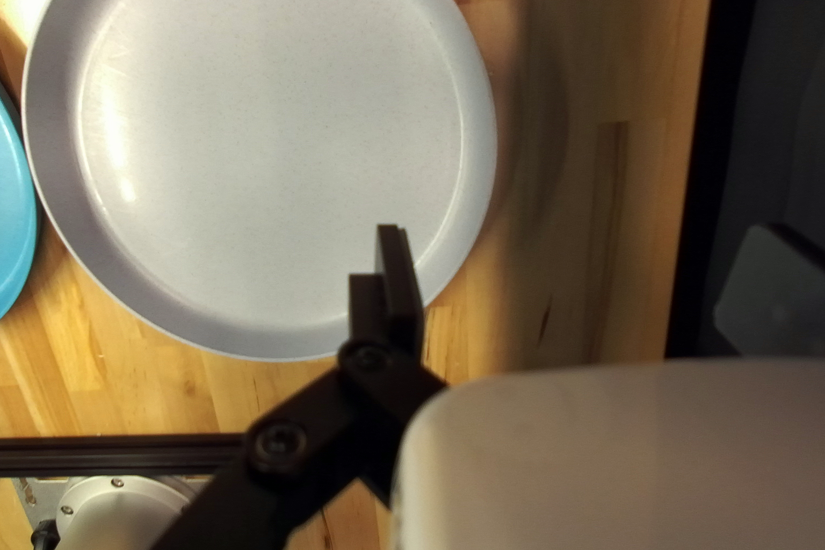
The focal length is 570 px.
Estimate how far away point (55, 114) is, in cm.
31.4
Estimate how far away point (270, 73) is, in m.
0.30
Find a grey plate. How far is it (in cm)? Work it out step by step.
Pixel: (263, 152)
Edge pixels: (31, 165), (495, 165)
Span in the image = 495 - 31 = 464 px
Physical span ≈ 25.0 cm
Distance = focal length * physical span / span in the image = 570 * 25.0 / 464 = 30.7 cm
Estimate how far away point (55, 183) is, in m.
0.32
